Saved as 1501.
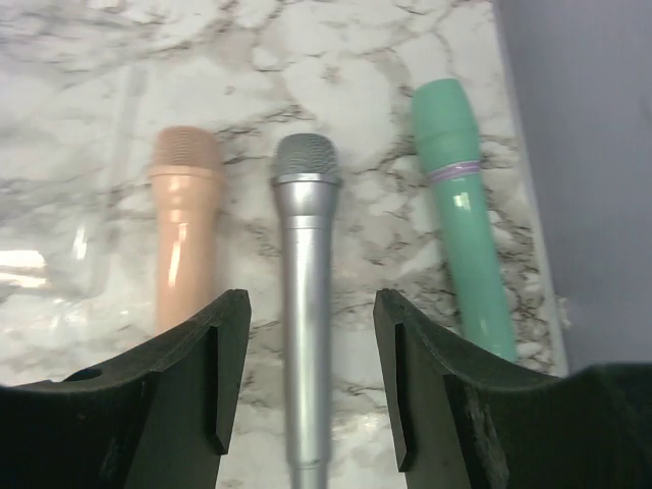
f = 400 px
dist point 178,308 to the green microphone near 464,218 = 0.195 meters
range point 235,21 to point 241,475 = 0.332 meters
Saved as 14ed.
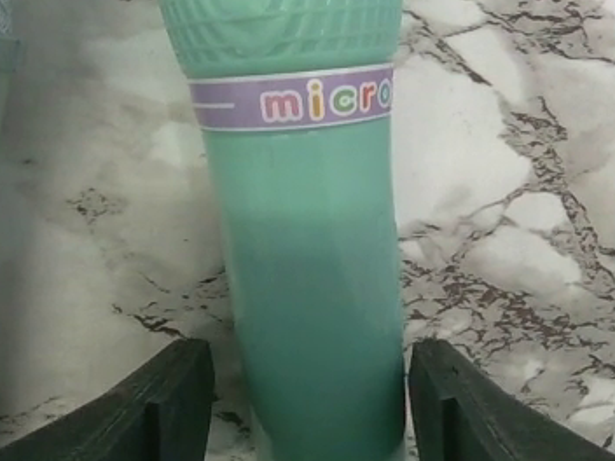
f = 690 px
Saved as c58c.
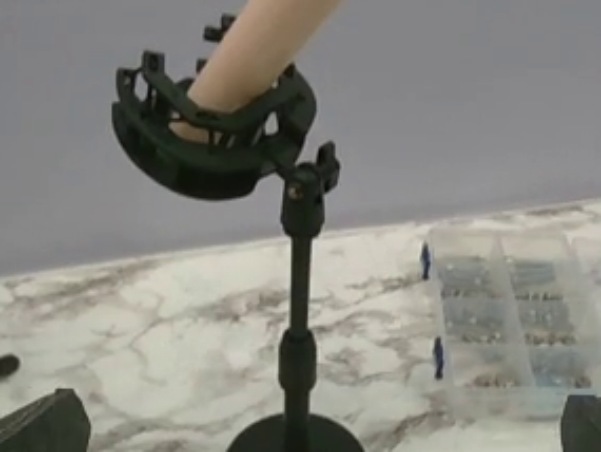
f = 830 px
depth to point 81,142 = 0.711 meters
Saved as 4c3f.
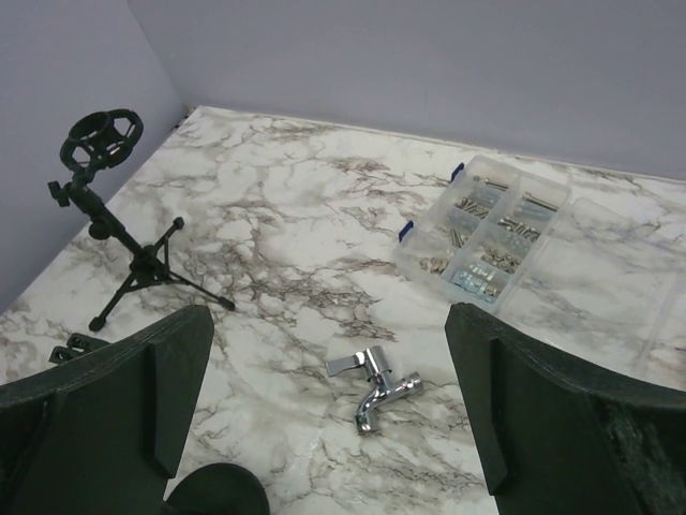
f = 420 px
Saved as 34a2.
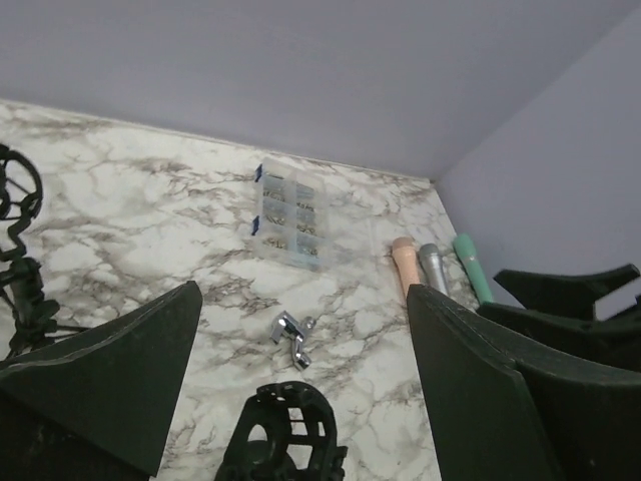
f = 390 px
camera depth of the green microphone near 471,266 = 0.926 meters
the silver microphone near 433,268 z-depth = 0.832 meters
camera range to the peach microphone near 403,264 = 0.794 meters
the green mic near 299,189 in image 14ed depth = 0.118 meters
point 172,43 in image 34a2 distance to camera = 0.563 meters
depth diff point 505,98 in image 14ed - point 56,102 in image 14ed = 0.027 meters
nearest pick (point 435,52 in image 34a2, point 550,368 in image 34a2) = point 550,368 in image 34a2
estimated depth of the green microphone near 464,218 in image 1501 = 0.271 meters
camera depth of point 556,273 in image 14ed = 0.178 meters
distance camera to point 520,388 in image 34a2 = 0.068 meters
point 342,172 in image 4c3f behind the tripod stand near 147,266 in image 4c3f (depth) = 0.120 meters
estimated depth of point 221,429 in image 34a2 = 0.489 meters
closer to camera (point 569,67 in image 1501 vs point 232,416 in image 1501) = point 232,416 in image 1501
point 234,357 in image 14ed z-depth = 0.158 meters
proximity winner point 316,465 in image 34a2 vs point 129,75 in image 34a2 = point 316,465 in image 34a2
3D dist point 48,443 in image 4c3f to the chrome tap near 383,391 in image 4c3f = 0.384 meters
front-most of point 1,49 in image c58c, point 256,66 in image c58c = point 256,66 in image c58c
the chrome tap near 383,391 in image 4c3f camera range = 0.428 meters
